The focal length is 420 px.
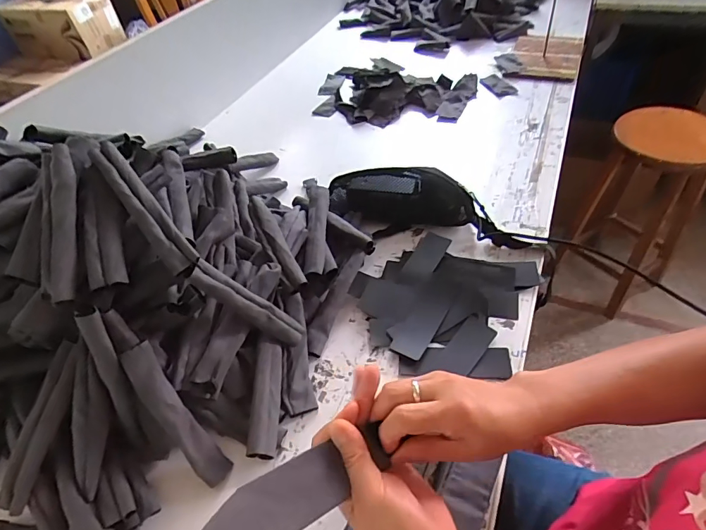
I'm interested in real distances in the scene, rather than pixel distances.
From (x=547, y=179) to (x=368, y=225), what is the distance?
0.389 meters

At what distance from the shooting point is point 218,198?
0.617 meters

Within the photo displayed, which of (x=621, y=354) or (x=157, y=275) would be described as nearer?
(x=621, y=354)

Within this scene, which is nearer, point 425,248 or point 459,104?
point 425,248

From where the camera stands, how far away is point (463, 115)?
41.90 inches

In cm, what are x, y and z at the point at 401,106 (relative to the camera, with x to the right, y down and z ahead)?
(12.5, -40.5, 108.5)

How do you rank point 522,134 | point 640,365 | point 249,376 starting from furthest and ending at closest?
point 522,134 → point 249,376 → point 640,365

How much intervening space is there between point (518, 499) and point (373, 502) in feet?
1.064

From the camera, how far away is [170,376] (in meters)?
0.503

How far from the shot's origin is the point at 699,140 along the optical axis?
3.791 ft

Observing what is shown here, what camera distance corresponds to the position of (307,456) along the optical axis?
32.3cm

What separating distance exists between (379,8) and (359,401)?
1.595m

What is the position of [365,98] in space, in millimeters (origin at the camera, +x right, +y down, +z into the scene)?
(32, -437, 1111)

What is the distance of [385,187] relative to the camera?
0.793m

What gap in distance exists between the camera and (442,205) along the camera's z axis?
2.491ft

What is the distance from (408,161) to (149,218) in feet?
2.369

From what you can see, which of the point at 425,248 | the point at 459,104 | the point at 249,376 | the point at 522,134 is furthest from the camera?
the point at 459,104

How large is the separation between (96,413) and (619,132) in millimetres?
1409

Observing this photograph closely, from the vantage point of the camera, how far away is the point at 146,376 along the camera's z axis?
46.6 cm

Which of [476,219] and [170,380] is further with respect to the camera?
[476,219]

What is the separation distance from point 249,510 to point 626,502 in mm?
305

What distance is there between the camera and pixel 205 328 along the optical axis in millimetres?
545

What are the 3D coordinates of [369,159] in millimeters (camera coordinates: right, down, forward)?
(42, -268, 1078)
